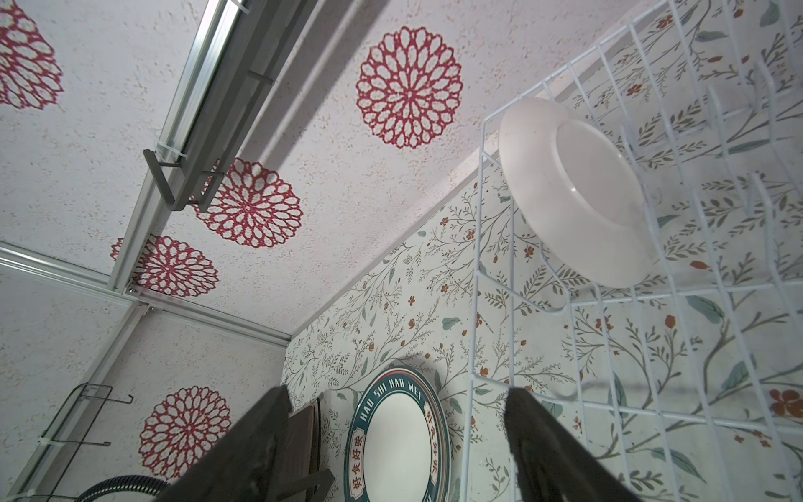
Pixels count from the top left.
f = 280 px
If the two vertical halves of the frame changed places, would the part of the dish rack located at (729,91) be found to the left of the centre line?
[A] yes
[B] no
A

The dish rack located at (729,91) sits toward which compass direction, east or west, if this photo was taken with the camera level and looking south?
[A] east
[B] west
B

